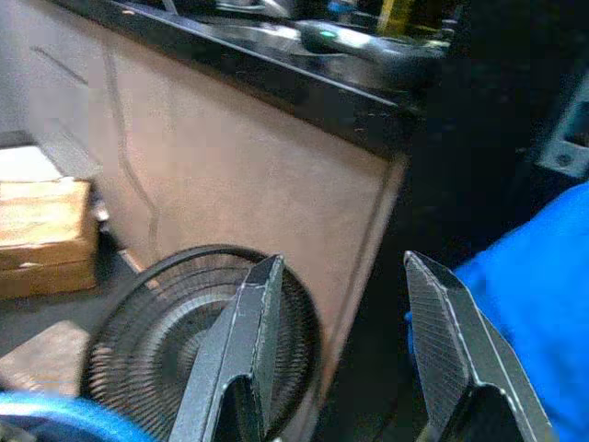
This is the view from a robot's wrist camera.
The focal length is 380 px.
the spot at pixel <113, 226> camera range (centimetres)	109
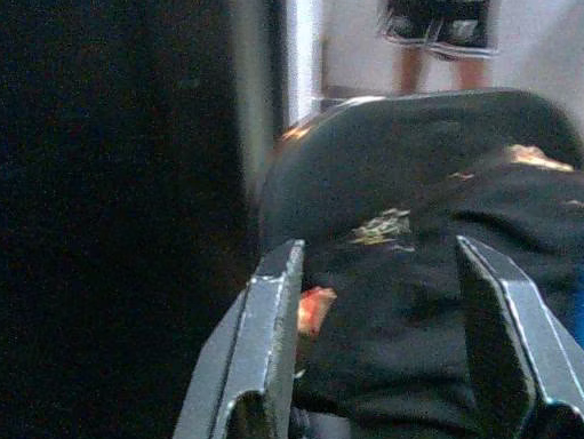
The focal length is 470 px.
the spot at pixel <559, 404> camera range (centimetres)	6
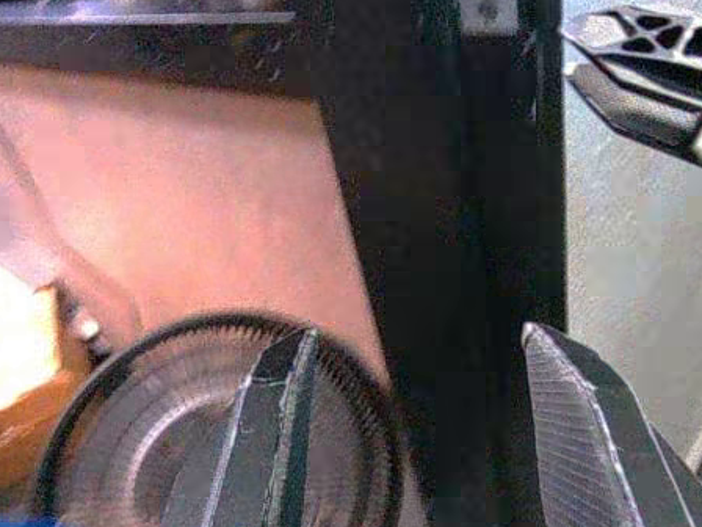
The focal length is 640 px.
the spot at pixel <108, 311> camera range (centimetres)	97
